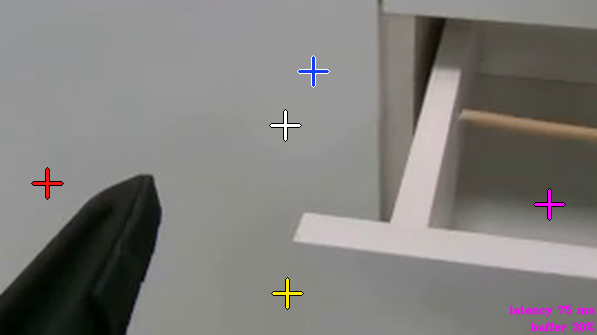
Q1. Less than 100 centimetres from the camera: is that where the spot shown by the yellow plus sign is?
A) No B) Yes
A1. B

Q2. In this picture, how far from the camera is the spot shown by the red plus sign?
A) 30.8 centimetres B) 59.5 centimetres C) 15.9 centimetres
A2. B

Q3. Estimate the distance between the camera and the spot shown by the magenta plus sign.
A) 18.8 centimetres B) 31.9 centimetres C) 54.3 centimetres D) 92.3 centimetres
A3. C

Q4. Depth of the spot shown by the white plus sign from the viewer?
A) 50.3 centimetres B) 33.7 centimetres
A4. A

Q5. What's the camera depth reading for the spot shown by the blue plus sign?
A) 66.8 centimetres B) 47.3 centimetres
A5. B

